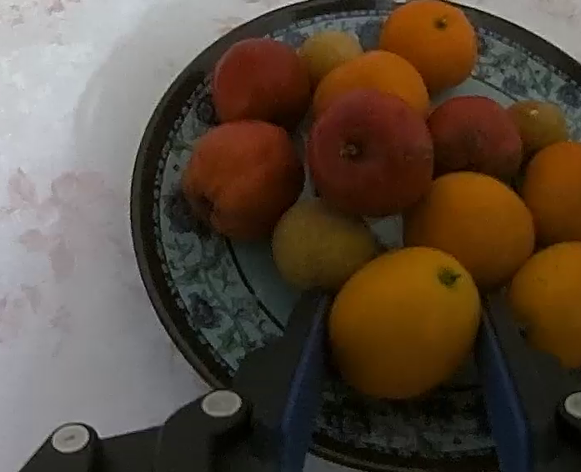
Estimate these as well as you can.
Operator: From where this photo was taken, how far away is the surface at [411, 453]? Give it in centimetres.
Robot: ~11.1 centimeters.
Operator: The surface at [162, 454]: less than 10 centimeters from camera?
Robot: Yep.
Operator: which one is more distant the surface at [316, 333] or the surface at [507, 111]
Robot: The surface at [507, 111].
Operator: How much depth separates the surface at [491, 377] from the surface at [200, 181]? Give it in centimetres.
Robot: ~3.4 centimeters.
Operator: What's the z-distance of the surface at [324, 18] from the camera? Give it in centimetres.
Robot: ~18.8 centimeters.
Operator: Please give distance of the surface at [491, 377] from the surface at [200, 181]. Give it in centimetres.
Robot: ~8.4 centimeters.
